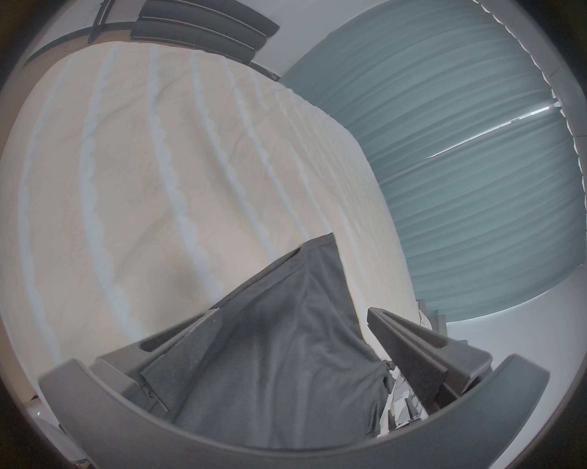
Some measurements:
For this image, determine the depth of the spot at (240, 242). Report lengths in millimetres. ~164 mm
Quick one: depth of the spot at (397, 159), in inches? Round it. ~44 in
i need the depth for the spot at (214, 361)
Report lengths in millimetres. ~103 mm
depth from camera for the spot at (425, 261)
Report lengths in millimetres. ~1202 mm
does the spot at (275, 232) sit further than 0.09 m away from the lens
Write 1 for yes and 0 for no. 1
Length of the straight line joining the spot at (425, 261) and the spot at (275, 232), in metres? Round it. ~1.63 m
